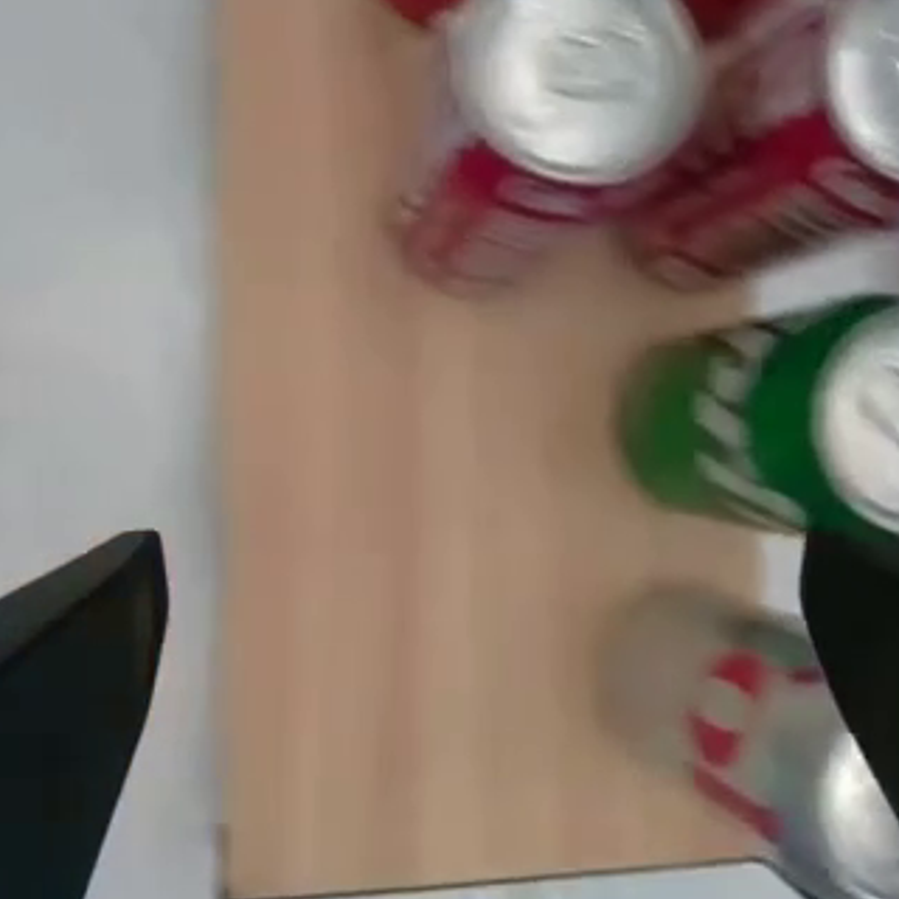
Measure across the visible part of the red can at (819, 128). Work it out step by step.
Physical size ≈ 6.5 cm
Edge pixels: (781, 4), (851, 232)
Apparent size = √((851 − 781)² + (232 − 4)²) = 239 px
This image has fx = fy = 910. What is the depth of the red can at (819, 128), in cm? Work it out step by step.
Distance = focal length × physical size ÷ apparent size = 910 × 6.5 ÷ 239 = 24.7 cm
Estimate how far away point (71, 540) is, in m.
0.353
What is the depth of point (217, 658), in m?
0.360
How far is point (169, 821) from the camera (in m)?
0.355
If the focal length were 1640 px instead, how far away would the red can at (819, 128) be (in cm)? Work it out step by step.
Distance = focal length × physical size ÷ apparent size = 1640 × 6.5 ÷ 239 = 44.6 cm
